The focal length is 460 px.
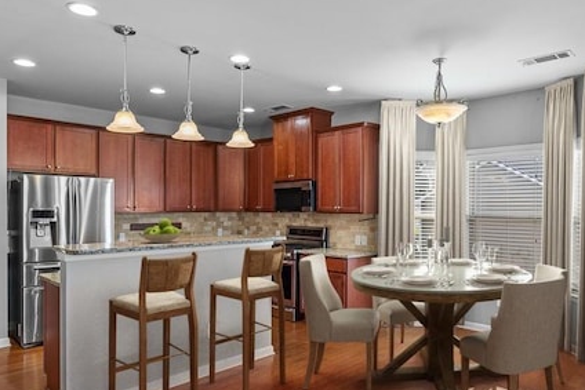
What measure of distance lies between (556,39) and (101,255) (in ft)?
11.9

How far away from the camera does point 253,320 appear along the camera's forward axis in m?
3.67

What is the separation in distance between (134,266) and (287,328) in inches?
94.8

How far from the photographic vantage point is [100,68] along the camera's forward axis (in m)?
4.18

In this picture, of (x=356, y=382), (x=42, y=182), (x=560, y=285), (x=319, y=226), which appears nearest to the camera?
(x=560, y=285)

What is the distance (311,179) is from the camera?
5.87m

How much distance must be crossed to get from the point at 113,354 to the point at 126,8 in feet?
7.31

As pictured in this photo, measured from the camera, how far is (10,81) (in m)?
4.65

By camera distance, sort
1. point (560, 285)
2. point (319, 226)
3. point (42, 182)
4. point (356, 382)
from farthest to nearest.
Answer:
1. point (319, 226)
2. point (42, 182)
3. point (356, 382)
4. point (560, 285)

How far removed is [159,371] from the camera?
11.3 feet

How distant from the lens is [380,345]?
15.2ft

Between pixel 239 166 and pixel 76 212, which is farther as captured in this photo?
pixel 239 166

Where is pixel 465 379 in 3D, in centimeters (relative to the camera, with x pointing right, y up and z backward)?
(118, -127, -308)

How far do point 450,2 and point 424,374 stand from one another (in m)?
2.78

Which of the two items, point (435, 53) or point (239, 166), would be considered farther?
point (239, 166)

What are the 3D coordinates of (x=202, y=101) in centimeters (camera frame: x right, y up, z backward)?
(-109, 113, -553)

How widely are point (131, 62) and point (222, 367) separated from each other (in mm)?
2766

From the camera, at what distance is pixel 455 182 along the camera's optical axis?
17.1 feet

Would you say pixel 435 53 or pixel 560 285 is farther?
pixel 435 53

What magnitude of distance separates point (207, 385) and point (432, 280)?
1930mm

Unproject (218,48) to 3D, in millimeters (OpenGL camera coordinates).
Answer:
(-591, 1167, -3686)

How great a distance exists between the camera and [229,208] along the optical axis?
273 inches

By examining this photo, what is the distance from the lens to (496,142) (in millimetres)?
5070
